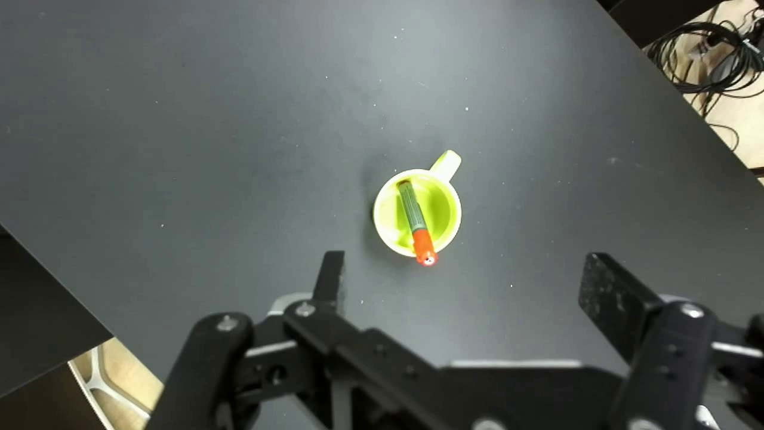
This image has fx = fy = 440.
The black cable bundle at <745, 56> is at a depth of 48.5 inches.
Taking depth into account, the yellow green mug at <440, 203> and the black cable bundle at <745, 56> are 51.2 inches apart.
